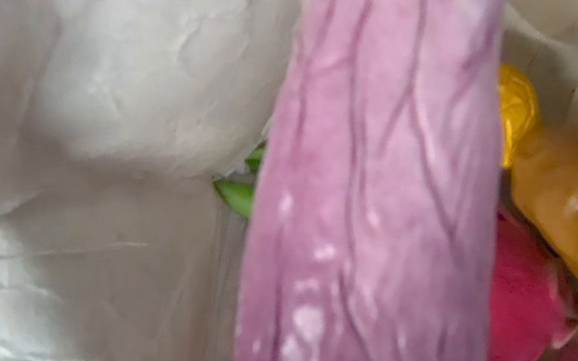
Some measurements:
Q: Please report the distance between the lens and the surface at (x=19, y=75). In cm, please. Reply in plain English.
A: The surface at (x=19, y=75) has a depth from the camera of 11.2 cm.
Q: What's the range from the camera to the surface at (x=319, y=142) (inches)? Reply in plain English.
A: Along the camera's viewing axis, the surface at (x=319, y=142) is 2.0 in out.
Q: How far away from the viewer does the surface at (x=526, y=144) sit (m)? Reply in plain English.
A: Along the camera's viewing axis, the surface at (x=526, y=144) is 0.226 m out.
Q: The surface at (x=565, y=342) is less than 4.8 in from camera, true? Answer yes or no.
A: no
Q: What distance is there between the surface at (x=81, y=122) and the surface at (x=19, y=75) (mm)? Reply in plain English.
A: The surface at (x=19, y=75) lies at a distance from the surface at (x=81, y=122) of about 21 mm.
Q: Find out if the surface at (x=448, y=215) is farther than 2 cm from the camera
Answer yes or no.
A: yes
